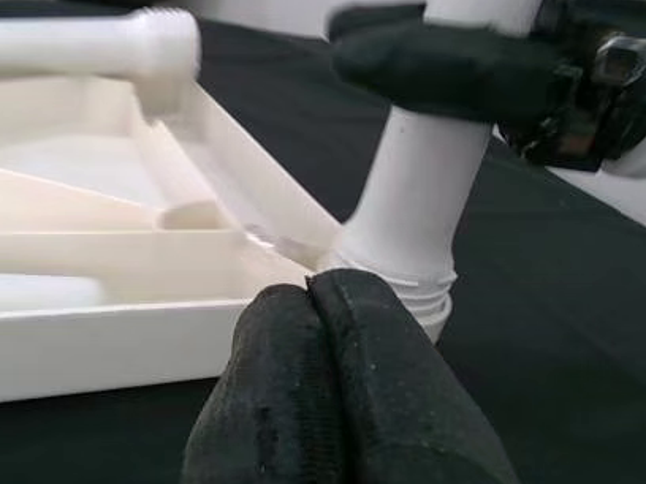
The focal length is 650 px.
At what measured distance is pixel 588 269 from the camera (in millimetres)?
427

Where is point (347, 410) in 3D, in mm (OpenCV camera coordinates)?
(3, 18, 67)

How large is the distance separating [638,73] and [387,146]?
0.082m

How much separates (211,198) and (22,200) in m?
0.071

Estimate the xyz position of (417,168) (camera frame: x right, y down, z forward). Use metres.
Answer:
(0.032, -0.025, 0.220)

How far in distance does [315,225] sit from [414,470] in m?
0.217

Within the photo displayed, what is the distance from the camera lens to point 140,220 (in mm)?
232

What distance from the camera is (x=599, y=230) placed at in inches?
19.55

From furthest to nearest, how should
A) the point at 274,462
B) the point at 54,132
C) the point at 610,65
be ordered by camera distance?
the point at 54,132 → the point at 610,65 → the point at 274,462

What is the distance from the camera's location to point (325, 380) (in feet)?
0.230

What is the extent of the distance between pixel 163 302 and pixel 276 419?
172 mm

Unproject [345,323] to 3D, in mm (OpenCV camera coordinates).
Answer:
(3, 10, 78)

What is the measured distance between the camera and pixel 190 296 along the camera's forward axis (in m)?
0.229

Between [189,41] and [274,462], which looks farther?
[189,41]

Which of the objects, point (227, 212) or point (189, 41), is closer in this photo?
point (227, 212)

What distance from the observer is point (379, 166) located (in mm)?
232

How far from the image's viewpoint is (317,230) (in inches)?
10.79

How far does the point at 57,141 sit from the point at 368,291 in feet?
1.076

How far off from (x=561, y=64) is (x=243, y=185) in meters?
0.190

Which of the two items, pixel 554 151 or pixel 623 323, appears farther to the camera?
pixel 623 323

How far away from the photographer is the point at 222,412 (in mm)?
67

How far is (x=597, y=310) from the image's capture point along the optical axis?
37.7cm

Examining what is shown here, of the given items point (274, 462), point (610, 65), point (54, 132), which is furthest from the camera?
point (54, 132)
